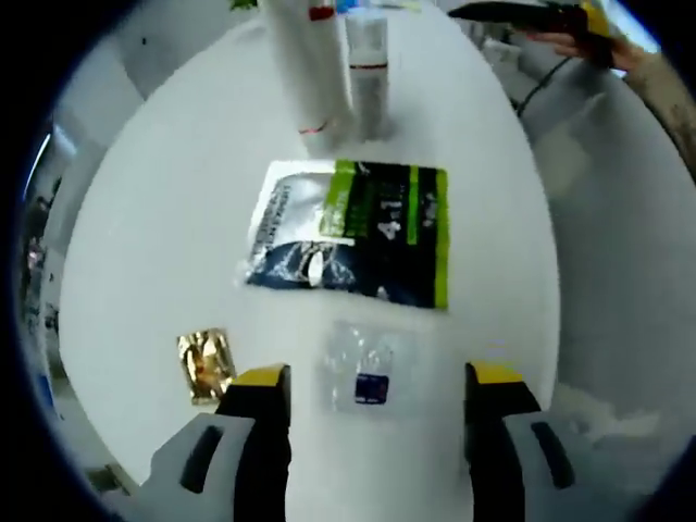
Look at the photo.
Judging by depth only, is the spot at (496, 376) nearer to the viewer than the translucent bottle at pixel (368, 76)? yes
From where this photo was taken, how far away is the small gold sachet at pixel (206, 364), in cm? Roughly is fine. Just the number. 14
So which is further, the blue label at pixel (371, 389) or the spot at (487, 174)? spot at (487, 174)
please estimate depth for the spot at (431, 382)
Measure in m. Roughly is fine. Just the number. 0.14
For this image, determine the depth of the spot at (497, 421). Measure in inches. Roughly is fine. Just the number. 2
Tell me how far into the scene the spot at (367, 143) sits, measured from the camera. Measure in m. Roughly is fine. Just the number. 0.20
